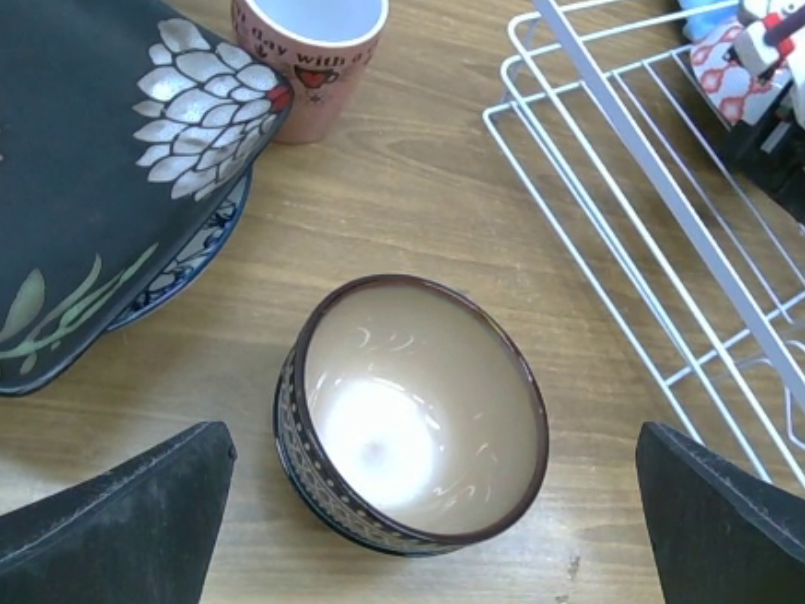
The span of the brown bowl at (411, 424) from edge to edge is 0.112 m.
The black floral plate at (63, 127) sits 0.296 m from the camera.
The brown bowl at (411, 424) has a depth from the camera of 0.310 m.
